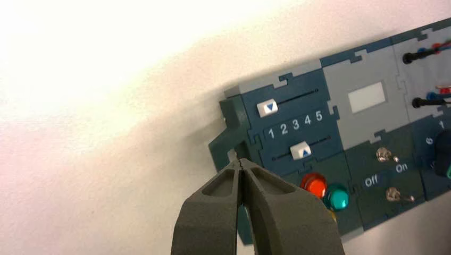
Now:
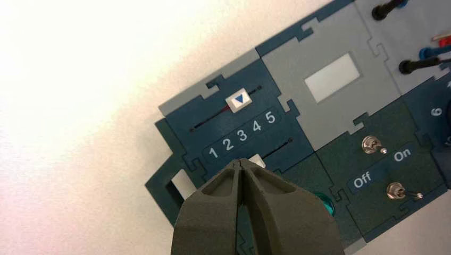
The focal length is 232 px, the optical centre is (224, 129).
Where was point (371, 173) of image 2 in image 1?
[378, 177]
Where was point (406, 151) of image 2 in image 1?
[404, 165]
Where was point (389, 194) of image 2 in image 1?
[388, 195]
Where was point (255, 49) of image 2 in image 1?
[320, 60]
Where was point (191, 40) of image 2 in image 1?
[250, 39]
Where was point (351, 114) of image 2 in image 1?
[373, 128]
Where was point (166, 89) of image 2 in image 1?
[220, 75]
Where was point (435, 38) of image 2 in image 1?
[438, 87]
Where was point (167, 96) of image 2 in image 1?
[220, 81]
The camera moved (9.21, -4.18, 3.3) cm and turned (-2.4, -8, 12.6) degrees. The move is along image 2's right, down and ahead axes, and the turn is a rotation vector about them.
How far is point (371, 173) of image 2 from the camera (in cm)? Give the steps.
In image 1: (378, 177)
Lens distortion: small
Corrected for the turn = (378, 177) rotated by (2.4, 8, -12.6) degrees = (435, 130)
Disparity in x = 435 - 371 = 64 px
Pixels from centre = 435 - 224 = 211 px
Depth = (focal length * move right - pixels from centre * move ahead) / disparity = (232 * 9.21 - 211 * 3.3) / 64 = (2136.72 - 696.3) / 64 = 1440.42 / 64 = 22.5 cm
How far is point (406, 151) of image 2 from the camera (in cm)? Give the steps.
In image 1: (404, 165)
Lens distortion: small
Corrected for the turn = (404, 165) rotated by (2.4, 8, -12.6) degrees = (465, 110)
Disparity in x = 465 - 406 = 59 px
Pixels from centre = 465 - 224 = 241 px
Depth = (focal length * move right - pixels from centre * move ahead) / disparity = (232 * 9.21 - 241 * 3.3) / 59 = (2136.72 - 795.3) / 59 = 1341.42 / 59 = 22.7 cm
